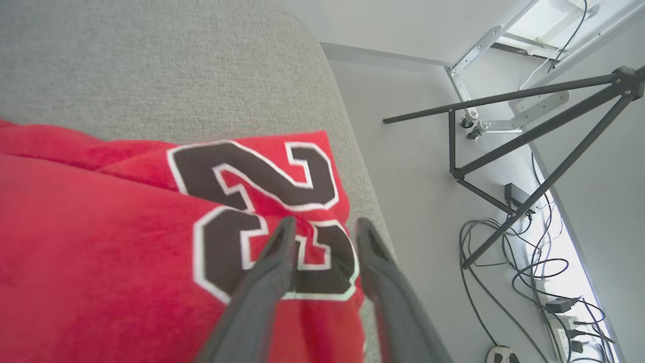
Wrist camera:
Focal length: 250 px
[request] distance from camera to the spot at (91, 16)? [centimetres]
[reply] Around 20.1 centimetres
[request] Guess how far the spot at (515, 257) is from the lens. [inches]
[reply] Around 39.3 inches
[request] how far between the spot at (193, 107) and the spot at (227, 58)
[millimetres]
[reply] Around 71 millimetres
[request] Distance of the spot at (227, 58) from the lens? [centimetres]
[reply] Around 23.8 centimetres
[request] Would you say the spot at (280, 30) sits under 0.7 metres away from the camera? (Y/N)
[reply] Y
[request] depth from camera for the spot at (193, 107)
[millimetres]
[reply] Around 200 millimetres
